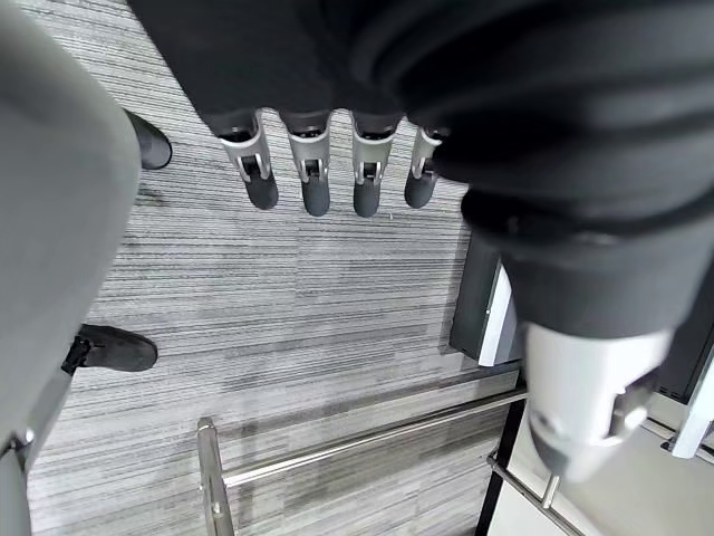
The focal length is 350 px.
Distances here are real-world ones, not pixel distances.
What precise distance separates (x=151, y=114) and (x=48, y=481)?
643mm

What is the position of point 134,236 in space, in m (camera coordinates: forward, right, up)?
(0.551, -0.362, 0.081)

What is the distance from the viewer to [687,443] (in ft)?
1.923

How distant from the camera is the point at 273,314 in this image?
2.300 ft

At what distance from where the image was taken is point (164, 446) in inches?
26.77

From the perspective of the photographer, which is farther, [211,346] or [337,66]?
[211,346]

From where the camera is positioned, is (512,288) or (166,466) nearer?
(512,288)

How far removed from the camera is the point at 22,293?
16.0cm

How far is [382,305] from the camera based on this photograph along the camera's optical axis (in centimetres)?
82.1

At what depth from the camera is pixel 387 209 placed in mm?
749

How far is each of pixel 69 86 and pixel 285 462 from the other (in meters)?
0.598

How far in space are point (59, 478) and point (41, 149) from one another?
2.381 feet

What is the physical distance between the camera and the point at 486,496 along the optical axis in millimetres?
1345

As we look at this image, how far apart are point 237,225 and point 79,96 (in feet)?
1.496

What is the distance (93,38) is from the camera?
0.461 m

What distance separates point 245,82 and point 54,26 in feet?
1.954

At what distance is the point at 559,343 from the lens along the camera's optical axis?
61mm

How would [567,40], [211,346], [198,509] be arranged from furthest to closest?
[198,509]
[211,346]
[567,40]

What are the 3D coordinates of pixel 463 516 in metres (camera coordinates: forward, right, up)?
(1.303, 0.364, -0.849)

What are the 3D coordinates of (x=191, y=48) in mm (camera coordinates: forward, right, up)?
(66, -33, 45)

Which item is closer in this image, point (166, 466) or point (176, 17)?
point (176, 17)

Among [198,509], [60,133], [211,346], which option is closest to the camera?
[60,133]

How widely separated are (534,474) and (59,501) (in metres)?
1.305
